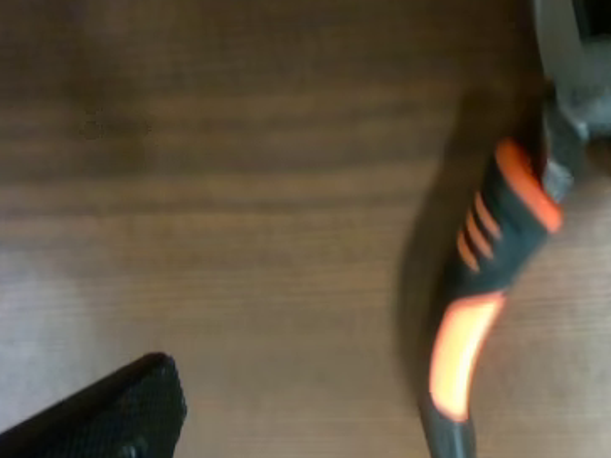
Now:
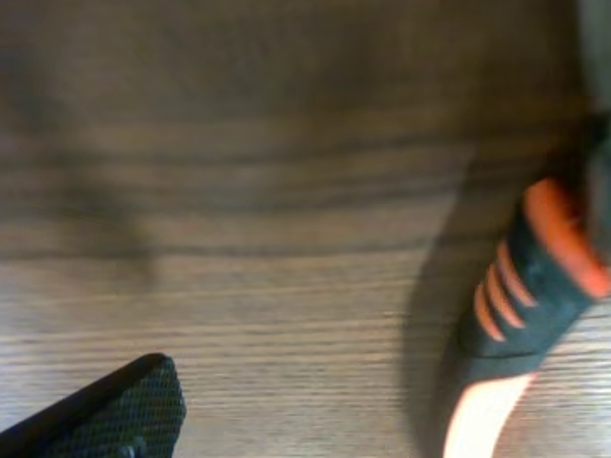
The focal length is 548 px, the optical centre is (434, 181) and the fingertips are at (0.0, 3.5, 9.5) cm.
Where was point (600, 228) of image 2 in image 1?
[551, 174]
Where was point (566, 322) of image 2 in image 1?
[528, 252]
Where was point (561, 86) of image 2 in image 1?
[518, 66]
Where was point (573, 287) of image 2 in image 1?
[533, 221]
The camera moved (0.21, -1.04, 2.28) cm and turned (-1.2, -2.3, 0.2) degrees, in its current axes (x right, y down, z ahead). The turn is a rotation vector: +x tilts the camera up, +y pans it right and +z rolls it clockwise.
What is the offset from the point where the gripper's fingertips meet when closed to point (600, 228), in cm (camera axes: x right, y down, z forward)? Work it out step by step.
In image 1: (551, 174)
Lens distortion: small
Corrected for the turn = (551, 174) rotated by (1.2, 2.3, -0.2) degrees = (574, 162)
Parallax in y = 162 - 228 = -66 px
Pixels from centre = 162 - 181 = -19 px
Depth = (focal length * move down - pixels from centre * move ahead) / parallax = (548 * (-1.04) - (-19) * 2.28) / (-66) = (-569.92 - (-43.32)) / (-66) = -526.6 / (-66) = 8.0 cm
Right of the camera = (x - centre x) * depth / focal length = (600 - 434) * 8.0 / 548 = 2.4 cm
Down from the camera = (y - centre y) * depth / focal length = (228 - 181) * 8.0 / 548 = 0.7 cm
Offset = (right, down, depth) - fingertips = (2.4, 0.7, 8.0) - (0.0, 3.5, 9.5) = (2.4, -2.8, -1.5) cm
Is that point where the fingertips would close? no
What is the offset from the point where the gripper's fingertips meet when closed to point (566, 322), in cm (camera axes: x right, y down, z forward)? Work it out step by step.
In image 1: (528, 252)
Lens distortion: small
Corrected for the turn = (528, 252) rotated by (1.2, 2.3, -0.2) degrees = (551, 240)
Parallax in y = 240 - 322 = -82 px
Pixels from centre = 240 - 181 = 59 px
Depth = (focal length * move down - pixels from centre * move ahead) / parallax = (548 * (-1.04) - 59 * 2.28) / (-82) = (-569.92 - 134.52) / (-82) = -704.44 / (-82) = 8.6 cm
Right of the camera = (x - centre x) * depth / focal length = (566 - 434) * 8.6 / 548 = 2.1 cm
Down from the camera = (y - centre y) * depth / focal length = (322 - 181) * 8.6 / 548 = 2.2 cm
Offset = (right, down, depth) - fingertips = (2.1, 2.2, 8.6) - (0.0, 3.5, 9.5) = (2.1, -1.3, -0.9) cm
Is that point where the fingertips would close? maybe
